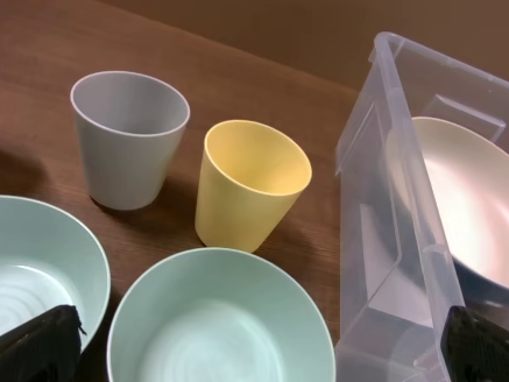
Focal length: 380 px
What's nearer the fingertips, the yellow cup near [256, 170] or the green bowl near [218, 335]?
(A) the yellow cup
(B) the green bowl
B
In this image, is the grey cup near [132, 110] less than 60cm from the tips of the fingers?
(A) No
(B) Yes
B
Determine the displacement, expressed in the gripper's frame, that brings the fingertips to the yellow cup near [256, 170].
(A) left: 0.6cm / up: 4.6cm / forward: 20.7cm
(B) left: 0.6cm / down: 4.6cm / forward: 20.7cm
B
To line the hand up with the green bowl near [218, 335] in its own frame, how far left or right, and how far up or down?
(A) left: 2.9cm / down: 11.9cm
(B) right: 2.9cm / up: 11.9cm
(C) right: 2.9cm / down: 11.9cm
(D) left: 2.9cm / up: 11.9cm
A
